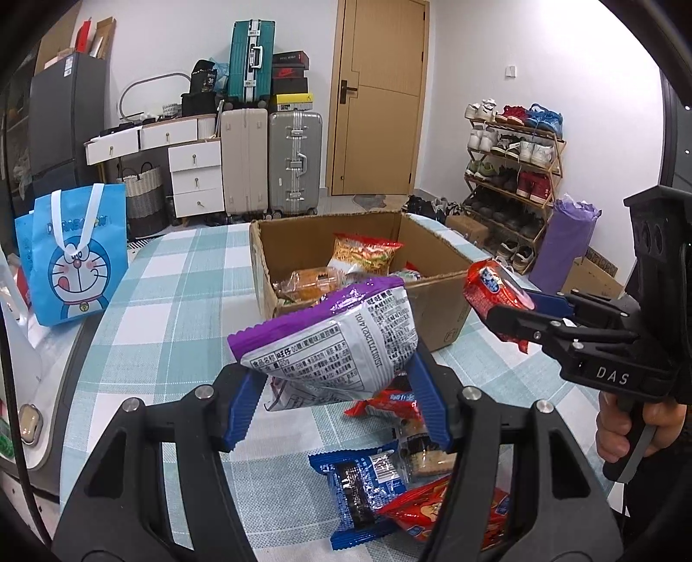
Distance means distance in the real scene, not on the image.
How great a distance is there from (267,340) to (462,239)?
0.724 metres

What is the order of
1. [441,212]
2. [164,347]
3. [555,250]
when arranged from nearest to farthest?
1. [164,347]
2. [555,250]
3. [441,212]

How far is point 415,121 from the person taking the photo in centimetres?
267.3

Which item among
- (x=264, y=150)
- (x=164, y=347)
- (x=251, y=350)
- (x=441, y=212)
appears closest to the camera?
(x=251, y=350)

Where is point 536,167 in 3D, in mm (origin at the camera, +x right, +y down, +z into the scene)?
(1380, -718, 1365)

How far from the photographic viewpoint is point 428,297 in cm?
26.4

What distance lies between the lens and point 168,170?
5.855 feet

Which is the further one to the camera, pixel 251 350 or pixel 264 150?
pixel 264 150

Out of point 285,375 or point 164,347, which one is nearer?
point 285,375

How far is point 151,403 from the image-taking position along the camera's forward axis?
0.736 ft

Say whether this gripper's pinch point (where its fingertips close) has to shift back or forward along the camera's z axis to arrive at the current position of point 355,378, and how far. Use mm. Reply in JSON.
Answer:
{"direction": "back", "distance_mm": 29}

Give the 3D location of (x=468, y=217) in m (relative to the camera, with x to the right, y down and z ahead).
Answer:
(1.117, -0.451, 2.055)

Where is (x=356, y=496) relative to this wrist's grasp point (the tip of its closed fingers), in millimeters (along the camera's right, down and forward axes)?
(15, 145, 23)

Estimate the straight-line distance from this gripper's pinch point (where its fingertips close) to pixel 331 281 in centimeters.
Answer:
16.6

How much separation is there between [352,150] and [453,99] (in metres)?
1.298

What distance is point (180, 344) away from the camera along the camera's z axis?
1.025 ft

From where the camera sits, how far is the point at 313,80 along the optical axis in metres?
2.077

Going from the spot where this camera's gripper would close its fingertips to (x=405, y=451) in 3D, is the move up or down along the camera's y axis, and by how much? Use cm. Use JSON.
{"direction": "down", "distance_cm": 13.9}

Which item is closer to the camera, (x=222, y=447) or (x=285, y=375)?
(x=222, y=447)

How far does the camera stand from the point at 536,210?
1.606 meters

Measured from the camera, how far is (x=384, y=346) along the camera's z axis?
4.10 inches

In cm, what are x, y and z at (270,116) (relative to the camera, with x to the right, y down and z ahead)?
(-50.3, -113.6, 169.2)

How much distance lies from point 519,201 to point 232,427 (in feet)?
7.744

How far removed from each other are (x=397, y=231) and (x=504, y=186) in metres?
1.858

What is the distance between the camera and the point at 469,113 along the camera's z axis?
177.5 centimetres

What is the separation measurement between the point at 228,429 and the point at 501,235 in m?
2.282

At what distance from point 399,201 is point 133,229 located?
2.740 metres
